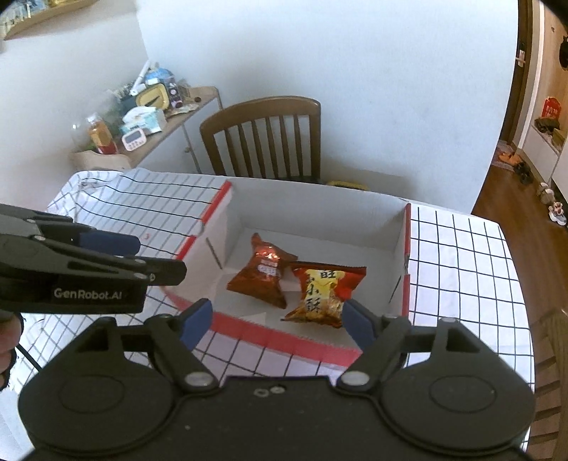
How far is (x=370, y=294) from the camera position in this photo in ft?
1.20

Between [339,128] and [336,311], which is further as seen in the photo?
[339,128]

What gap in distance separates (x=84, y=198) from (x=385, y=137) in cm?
116.0

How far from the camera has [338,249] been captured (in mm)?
425

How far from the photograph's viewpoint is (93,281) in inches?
3.69

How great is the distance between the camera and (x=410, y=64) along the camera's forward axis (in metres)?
0.74

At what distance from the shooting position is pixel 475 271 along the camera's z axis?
1.172 feet

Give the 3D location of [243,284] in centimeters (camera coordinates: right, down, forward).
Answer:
(-4.7, 5.7, 34.9)

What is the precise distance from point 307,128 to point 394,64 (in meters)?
0.45

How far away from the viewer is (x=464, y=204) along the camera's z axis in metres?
1.12

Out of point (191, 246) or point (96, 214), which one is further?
point (96, 214)

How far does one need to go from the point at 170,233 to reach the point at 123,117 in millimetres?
667

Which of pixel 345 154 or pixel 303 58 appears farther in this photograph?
pixel 345 154

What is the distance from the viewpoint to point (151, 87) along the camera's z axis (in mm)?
863

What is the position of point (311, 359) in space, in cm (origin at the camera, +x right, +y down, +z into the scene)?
(4.2, 15.1, 31.4)

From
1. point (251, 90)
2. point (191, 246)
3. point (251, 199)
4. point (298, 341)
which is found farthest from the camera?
point (251, 90)

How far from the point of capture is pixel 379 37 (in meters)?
0.69

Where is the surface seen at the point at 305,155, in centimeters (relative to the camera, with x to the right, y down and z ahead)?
(10.9, -36.3, 106.2)

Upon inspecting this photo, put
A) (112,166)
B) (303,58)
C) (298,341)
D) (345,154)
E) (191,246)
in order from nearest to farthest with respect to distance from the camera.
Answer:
(298,341) < (191,246) < (112,166) < (303,58) < (345,154)

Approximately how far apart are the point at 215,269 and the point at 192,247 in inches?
3.14

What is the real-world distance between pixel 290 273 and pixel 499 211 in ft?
6.25

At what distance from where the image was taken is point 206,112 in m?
1.01

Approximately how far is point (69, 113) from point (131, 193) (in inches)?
20.10
